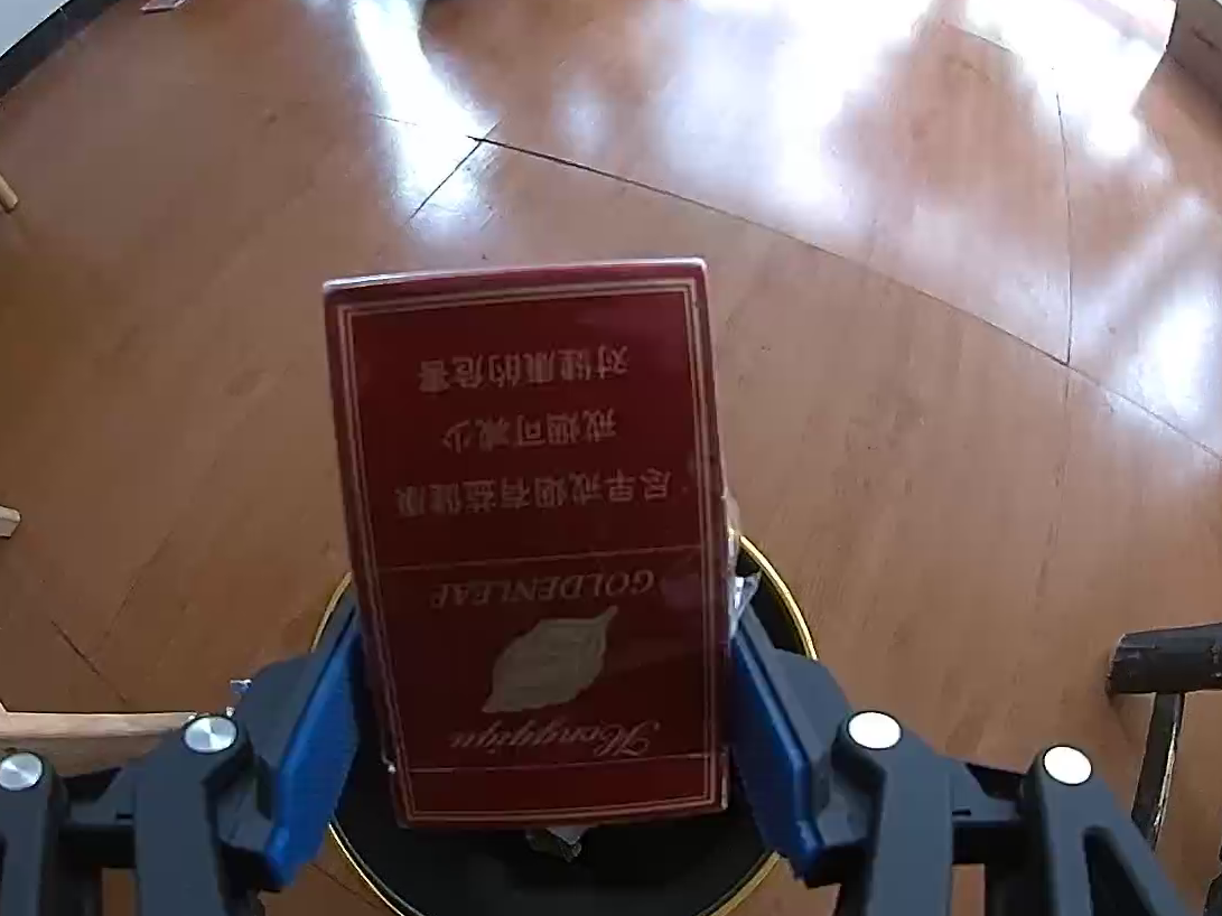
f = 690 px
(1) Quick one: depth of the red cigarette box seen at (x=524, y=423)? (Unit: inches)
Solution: Maybe 3.7 inches.
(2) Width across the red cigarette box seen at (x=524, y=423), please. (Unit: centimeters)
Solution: 5.4 centimeters, roughly.
